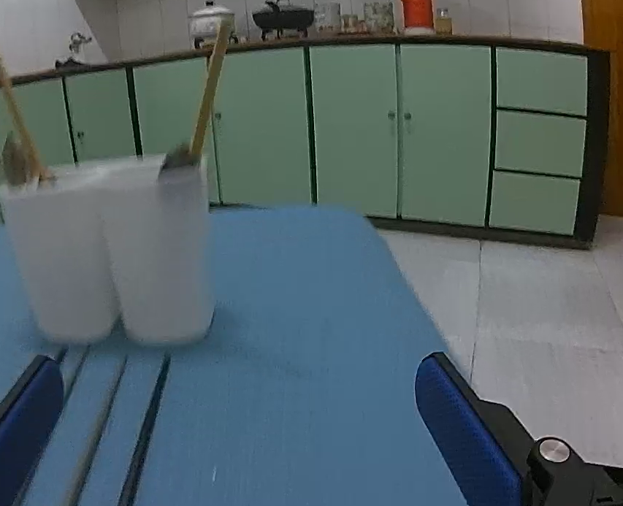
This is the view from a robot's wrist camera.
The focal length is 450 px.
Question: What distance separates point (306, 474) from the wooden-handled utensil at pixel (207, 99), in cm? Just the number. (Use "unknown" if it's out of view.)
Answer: 21.5

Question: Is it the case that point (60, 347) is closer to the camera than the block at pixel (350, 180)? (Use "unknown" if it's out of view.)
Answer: unknown

